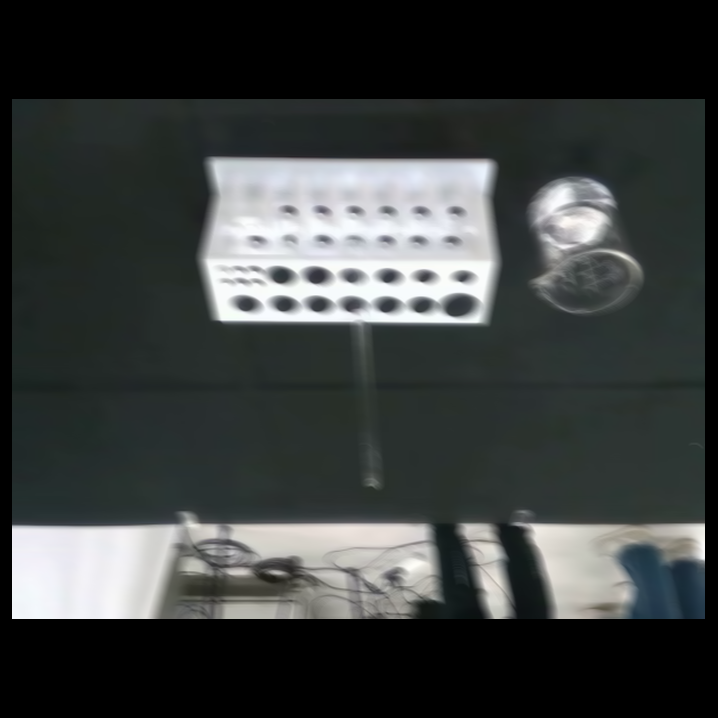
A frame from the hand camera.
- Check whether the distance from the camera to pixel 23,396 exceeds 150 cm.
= No
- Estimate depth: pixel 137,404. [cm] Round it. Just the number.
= 83
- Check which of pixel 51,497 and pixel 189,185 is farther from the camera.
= pixel 51,497
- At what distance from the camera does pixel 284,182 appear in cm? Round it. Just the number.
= 57
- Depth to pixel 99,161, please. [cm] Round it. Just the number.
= 57
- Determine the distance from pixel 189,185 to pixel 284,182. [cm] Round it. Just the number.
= 8
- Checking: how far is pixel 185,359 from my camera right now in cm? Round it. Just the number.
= 77
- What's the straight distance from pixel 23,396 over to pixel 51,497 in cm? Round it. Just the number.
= 25
